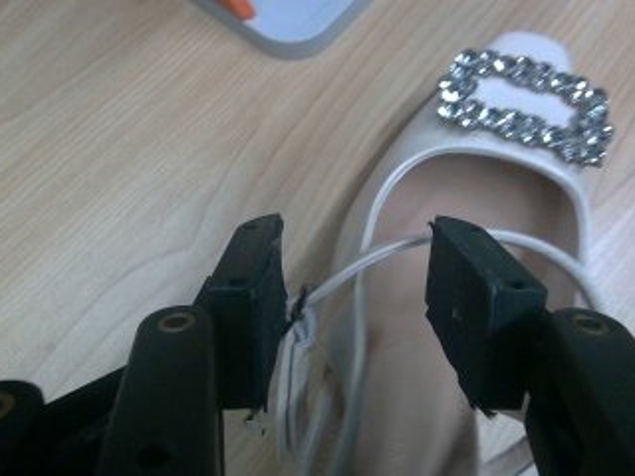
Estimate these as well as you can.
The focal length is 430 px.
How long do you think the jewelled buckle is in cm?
Maybe 5.8 centimetres.
